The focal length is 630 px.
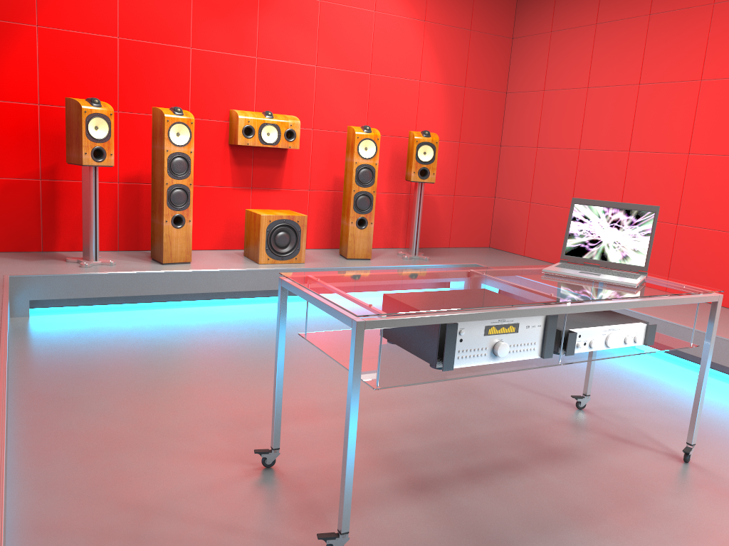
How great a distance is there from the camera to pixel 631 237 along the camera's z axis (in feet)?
8.22

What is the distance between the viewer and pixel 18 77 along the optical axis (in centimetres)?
413

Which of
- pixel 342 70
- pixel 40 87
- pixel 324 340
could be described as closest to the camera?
pixel 324 340

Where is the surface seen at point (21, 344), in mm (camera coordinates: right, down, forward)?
(-1762, 368, 3245)

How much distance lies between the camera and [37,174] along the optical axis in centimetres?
430

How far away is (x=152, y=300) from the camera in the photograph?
13.9 ft

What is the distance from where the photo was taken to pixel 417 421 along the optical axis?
267cm

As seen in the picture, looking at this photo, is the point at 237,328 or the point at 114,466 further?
the point at 237,328

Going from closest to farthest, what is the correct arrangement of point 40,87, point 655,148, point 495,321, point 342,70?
point 495,321 < point 40,87 < point 655,148 < point 342,70

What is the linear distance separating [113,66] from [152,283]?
159 centimetres

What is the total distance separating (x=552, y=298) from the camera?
6.49ft

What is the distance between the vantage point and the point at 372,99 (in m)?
5.39

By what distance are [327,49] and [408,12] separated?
834 mm

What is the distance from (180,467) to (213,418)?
1.34ft

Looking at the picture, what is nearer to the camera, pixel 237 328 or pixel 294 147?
pixel 237 328

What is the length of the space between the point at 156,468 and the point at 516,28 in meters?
5.24

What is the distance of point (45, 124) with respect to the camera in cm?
426

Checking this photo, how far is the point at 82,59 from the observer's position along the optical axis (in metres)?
4.29

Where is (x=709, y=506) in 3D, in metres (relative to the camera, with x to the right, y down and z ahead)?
(1.17, 0.80, 2.15)

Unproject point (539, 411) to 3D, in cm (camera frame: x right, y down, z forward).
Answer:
(79, 63, 286)

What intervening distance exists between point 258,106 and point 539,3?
2.74 metres

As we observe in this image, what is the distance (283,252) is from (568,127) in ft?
8.82

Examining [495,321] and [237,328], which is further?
[237,328]
